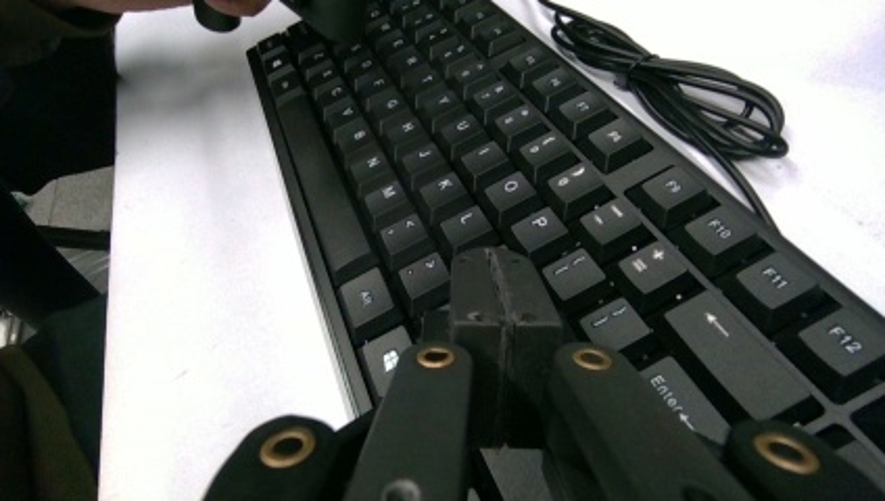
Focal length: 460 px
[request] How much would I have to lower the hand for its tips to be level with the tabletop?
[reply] The drop is 4.2 centimeters.
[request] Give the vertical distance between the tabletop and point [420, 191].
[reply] It's 2.0 centimeters up.
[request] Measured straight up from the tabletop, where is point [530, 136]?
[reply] Its height is 1.9 centimeters.
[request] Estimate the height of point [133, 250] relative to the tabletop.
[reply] It's 0.0 centimeters up.
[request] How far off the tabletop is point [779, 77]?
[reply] Its height is 0.0 centimeters.
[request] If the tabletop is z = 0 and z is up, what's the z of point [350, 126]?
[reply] It's 1.8 centimeters up.
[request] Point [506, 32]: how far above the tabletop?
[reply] It's 2.1 centimeters up.
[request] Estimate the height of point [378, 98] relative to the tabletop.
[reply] It's 1.9 centimeters up.
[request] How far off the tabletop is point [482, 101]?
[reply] It's 2.1 centimeters up.
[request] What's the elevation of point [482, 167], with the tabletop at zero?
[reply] Its height is 2.0 centimeters.
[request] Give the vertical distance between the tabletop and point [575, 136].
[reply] Its height is 1.9 centimeters.
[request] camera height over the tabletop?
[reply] The camera is at 13.7 centimeters.
